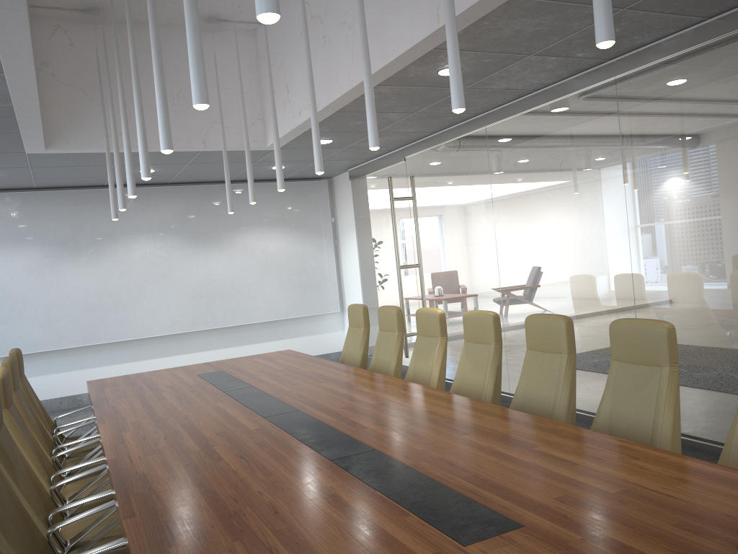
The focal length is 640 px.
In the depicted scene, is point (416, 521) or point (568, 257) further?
point (568, 257)

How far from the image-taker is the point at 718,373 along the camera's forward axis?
17.2ft

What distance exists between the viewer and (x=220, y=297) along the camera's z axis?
11.1 metres

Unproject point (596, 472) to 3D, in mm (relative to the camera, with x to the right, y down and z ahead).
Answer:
(986, 845, 2772)

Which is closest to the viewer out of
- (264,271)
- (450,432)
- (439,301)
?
(450,432)

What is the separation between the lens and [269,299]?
1143cm

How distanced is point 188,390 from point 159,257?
17.8 ft

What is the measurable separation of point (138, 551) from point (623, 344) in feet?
9.33

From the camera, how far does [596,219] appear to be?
625cm

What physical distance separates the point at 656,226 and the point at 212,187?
760 cm

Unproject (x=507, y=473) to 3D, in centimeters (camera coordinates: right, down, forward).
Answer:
(62, 88, 286)

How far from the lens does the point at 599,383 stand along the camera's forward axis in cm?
643

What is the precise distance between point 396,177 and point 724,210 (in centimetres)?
538

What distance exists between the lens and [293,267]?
11.6 m

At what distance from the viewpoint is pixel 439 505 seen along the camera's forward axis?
2574 mm

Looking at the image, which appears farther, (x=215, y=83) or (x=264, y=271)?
(x=264, y=271)

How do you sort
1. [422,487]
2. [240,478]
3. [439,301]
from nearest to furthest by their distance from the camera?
1. [422,487]
2. [240,478]
3. [439,301]

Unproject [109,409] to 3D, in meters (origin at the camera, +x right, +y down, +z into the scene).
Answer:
(-2.11, 1.08, 5.21)

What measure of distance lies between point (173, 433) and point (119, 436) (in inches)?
15.0

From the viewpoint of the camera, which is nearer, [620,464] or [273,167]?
[620,464]

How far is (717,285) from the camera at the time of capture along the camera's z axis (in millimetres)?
5168

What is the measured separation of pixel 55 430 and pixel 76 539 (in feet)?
7.84

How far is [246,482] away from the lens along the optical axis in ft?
10.1
